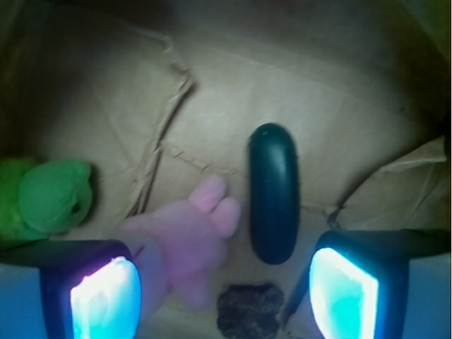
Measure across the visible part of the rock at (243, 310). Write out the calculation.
Real size ≈ 3.5 cm
Edges: (217, 310), (279, 310)
Apparent size = 279 − 217 = 62 px
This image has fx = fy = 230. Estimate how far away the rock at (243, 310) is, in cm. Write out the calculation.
Depth = focal length × real size ÷ apparent size = 230 × 3.5 ÷ 62 = 13.0 cm
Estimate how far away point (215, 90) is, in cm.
12.8
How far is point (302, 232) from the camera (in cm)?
13.7
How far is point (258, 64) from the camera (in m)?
0.126
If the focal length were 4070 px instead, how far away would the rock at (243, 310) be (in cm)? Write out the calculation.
Depth = focal length × real size ÷ apparent size = 4070 × 3.5 ÷ 62 = 229.8 cm
